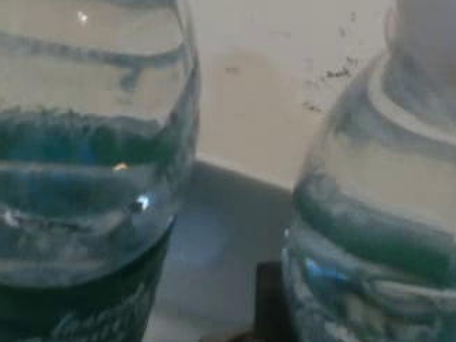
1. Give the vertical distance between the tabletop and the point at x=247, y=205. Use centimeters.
6.4 cm
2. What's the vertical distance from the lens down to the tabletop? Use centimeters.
24.8 cm
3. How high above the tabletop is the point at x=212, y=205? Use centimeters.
6.0 cm
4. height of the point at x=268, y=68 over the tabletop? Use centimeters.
0.0 cm
